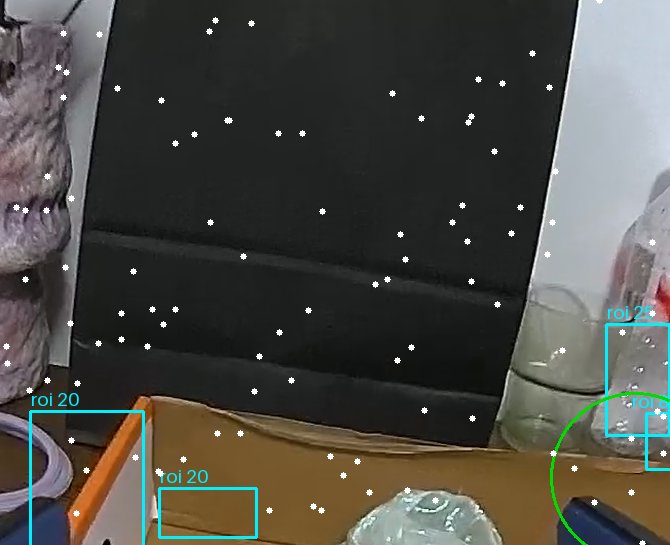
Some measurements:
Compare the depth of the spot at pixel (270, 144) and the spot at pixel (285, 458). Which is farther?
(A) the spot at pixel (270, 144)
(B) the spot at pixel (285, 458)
A

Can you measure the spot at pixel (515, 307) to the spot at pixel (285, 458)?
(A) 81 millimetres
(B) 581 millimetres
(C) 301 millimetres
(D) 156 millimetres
D

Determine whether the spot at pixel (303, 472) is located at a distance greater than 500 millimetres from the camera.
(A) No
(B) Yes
A

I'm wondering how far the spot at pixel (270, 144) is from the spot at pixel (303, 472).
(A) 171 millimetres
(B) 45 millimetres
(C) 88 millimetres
A

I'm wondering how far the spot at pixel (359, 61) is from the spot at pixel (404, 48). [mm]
25 millimetres.

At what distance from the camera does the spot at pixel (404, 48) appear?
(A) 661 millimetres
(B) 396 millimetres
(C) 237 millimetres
B

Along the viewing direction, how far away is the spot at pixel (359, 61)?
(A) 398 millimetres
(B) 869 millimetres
A

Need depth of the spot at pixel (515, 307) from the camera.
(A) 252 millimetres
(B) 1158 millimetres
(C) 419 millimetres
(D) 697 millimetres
C

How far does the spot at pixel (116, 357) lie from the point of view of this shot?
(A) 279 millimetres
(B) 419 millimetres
B

